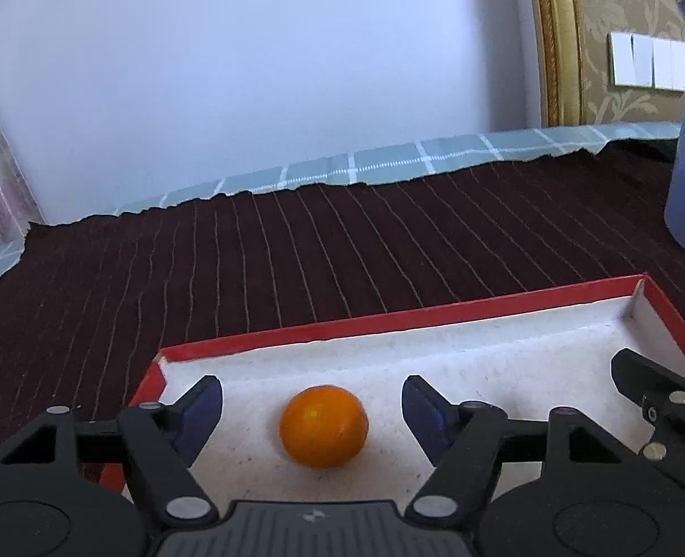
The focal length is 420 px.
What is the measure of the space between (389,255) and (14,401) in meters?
0.35

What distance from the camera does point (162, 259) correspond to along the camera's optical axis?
1.324 ft

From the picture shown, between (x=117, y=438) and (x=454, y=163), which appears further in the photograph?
(x=454, y=163)

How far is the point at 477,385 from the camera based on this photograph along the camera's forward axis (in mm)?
223

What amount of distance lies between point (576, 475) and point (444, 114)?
0.76m

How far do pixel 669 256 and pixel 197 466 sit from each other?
381 mm

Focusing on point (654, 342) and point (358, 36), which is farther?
point (358, 36)

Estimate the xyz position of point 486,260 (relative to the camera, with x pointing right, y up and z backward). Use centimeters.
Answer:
(11.3, 1.4, -31.4)

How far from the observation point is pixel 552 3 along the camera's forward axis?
47.3 centimetres

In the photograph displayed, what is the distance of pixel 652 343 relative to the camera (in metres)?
0.21

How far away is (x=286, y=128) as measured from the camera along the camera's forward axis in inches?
30.49

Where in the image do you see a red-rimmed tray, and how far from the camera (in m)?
(402, 320), 0.234 m

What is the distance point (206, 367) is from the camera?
24.7 centimetres

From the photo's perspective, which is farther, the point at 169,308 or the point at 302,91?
the point at 302,91

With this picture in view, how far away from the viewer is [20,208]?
89.4cm

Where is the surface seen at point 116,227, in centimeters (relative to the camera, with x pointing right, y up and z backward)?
(-30.2, 7.0, -50.3)

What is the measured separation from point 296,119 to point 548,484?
30.96 inches

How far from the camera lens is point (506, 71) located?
2.155 feet
